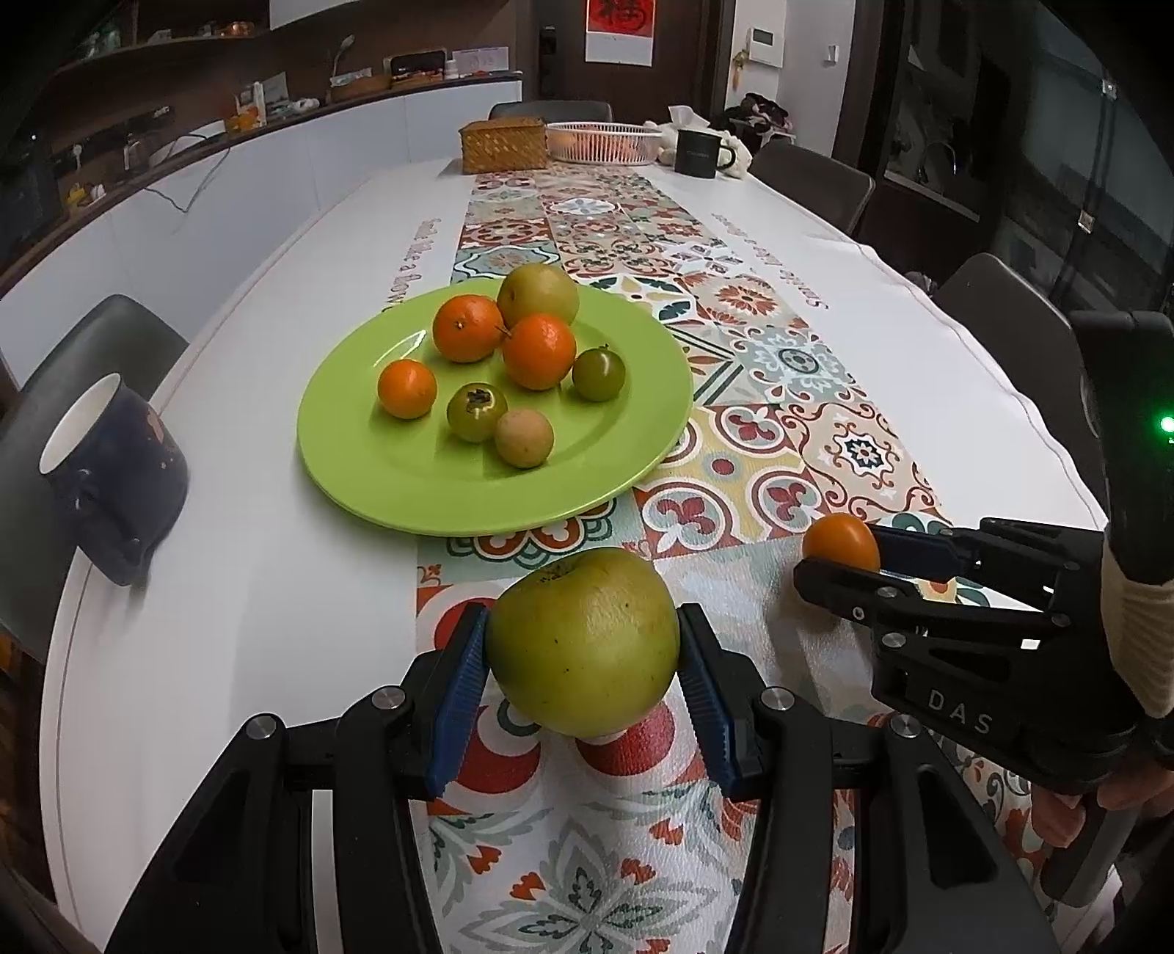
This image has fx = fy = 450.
In the wrist camera image, does the green plate at [405, 475] need to be moved right or left to be at the white basket at [601, 144]? Format: JSON

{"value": "right"}

To reach the green plate at [405, 475] in this image, which way should the wicker box at [507, 144] go vertically? Format: JSON

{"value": "down"}

What is the depth of the green plate at [405, 475] relative to the wicker box at [507, 144], as seen from the camera: closer or farther? Format: JSON

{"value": "closer"}

